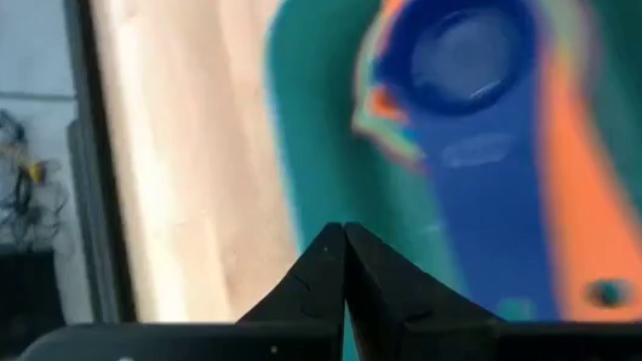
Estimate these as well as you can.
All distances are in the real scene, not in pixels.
Determine the distance from the spot at pixel (566, 61) to the spot at pixel (327, 125). No need to be exact.
=> 98 mm.
Which one is closer up, the spot at pixel (523, 112) or the spot at pixel (43, 280)?
=> The spot at pixel (523, 112).
How far off is the spot at pixel (551, 224) from whoever took this picture? No need to be exact.
=> 126 mm.
Give me the depth of the spot at pixel (566, 61). No need to be exact.
=> 122 mm.
How far away does the spot at pixel (327, 125) sit from the point where this was shot? No need to be exact.
=> 186 mm.
What's the z-distance of the spot at pixel (127, 122) from the camera? No need to be exact.
=> 347 mm.
What depth does the camera see the spot at pixel (632, 259) at? No need to be exact.
=> 118 mm.
